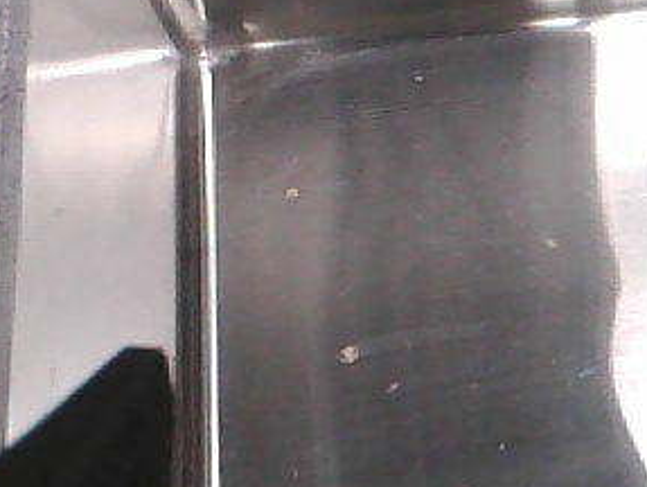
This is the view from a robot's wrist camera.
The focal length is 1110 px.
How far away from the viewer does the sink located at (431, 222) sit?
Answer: ~45.1 centimeters
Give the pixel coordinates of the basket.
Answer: I can't see the basket here.
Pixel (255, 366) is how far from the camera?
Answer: ~43.0 centimeters
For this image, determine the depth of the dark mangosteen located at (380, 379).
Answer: This image doesn't seem to have a dark mangosteen in it.
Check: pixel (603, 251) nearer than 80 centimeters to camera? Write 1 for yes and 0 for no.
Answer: 1
